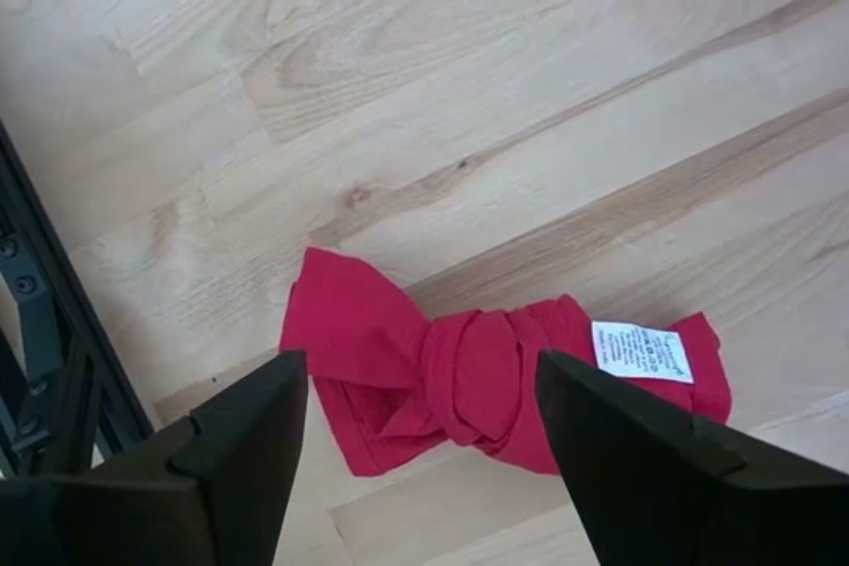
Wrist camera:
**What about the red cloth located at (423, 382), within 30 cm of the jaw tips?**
Yes.

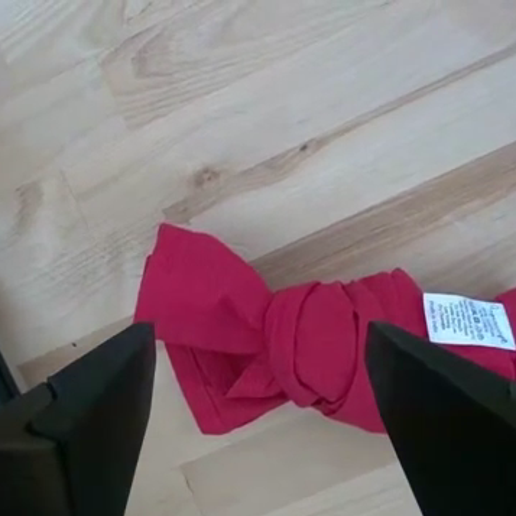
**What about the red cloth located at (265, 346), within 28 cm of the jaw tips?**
Yes.

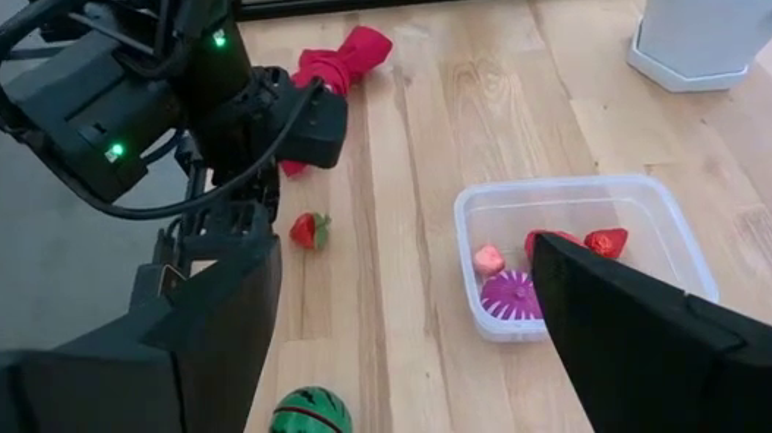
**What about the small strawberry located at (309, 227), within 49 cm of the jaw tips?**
Yes.

